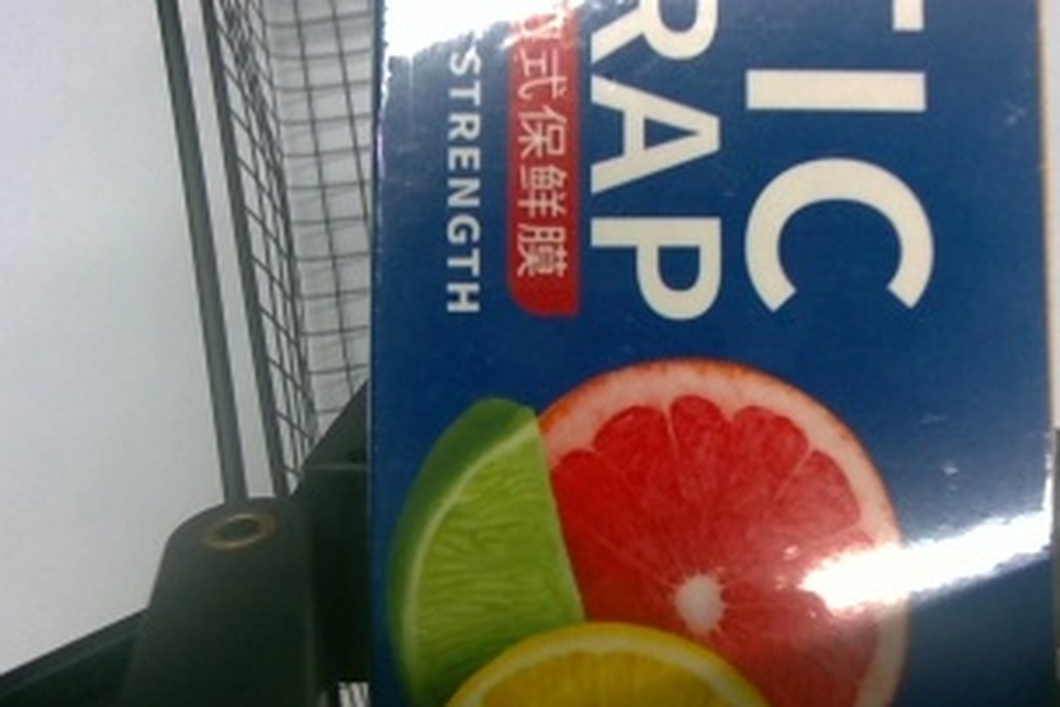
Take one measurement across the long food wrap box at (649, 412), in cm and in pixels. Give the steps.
True size ≈ 6.1 cm
Endpoints: (372, 412), (1047, 412)
Size in pixels = 1047 − 372 = 675 px
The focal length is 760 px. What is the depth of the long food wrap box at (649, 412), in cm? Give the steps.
Depth = focal length × true size ÷ size in pixels = 760 × 6.1 ÷ 675 = 6.9 cm
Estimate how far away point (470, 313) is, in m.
0.07
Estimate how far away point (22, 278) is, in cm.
24.5
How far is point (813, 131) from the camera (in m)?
0.07
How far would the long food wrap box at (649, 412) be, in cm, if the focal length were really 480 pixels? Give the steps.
Depth = focal length × true size ÷ size in pixels = 480 × 6.1 ÷ 675 = 4.3 cm
